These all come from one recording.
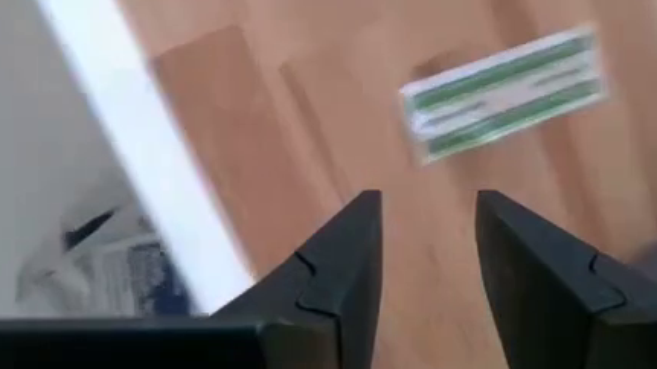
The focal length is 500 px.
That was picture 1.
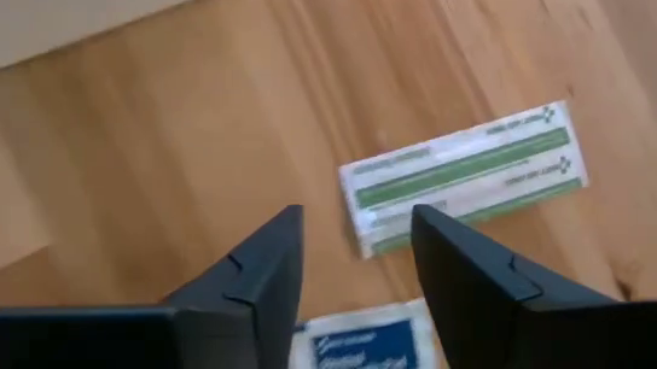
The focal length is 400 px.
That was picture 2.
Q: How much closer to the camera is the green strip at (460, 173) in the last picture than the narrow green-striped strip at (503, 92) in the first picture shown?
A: 7.5 cm
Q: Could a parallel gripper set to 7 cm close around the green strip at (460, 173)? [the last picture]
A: Yes
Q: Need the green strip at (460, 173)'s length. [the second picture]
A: 9.0 cm
